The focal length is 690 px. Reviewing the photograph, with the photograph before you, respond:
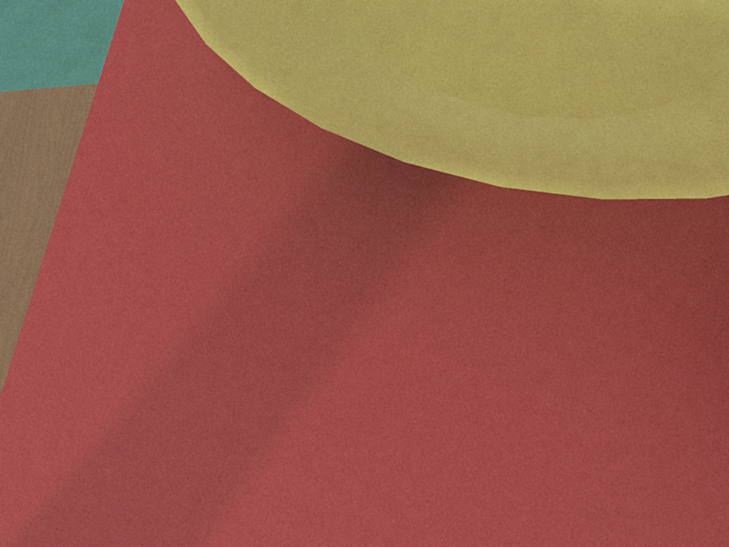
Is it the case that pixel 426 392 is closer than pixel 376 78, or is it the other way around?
pixel 426 392

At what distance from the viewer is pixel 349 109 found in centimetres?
10.5

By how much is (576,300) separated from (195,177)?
0.069 meters

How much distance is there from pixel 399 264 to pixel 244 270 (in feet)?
0.083

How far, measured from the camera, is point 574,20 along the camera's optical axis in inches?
5.52

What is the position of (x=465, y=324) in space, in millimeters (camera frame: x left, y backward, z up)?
(-15, -106, -8)

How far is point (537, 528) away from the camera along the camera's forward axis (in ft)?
0.292

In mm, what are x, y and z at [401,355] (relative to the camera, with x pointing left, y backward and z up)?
(-5, -103, -12)

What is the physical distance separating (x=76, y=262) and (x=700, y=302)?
0.100 metres

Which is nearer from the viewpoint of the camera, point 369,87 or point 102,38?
point 369,87

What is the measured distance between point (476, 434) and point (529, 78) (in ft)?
0.230

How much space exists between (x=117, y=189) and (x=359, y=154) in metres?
0.044

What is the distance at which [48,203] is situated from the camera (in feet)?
1.631

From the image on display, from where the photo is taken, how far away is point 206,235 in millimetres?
116

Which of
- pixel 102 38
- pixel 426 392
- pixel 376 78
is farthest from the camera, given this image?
pixel 102 38

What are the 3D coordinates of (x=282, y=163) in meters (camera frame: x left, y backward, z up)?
(0.015, -0.125, 0.020)

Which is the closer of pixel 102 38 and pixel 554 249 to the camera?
pixel 554 249

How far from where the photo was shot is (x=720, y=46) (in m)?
0.135

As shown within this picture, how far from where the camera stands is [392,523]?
0.090 m

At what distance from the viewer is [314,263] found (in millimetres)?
113

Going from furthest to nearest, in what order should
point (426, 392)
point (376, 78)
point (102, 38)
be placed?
1. point (102, 38)
2. point (376, 78)
3. point (426, 392)

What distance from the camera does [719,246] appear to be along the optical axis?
0.113 meters

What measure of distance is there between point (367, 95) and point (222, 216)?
32mm
